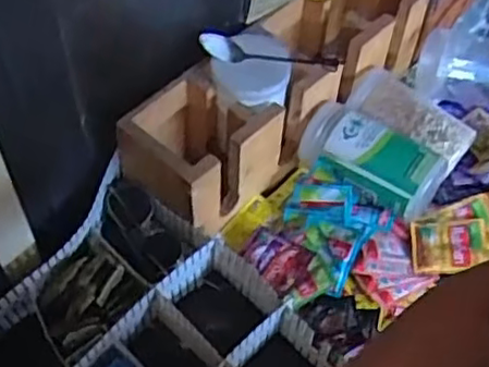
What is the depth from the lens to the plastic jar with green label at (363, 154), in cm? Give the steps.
Edges: (307, 125), (435, 194)
Actual span parallel to the image plane ≈ 18.2 cm
Span in pixels = √((435 − 307)² + (194 − 125)²) = 145 px
Focal length ≈ 700 px
Depth = focal length × actual span ÷ span in pixels = 700 × 18.2 ÷ 145 = 87.9 cm
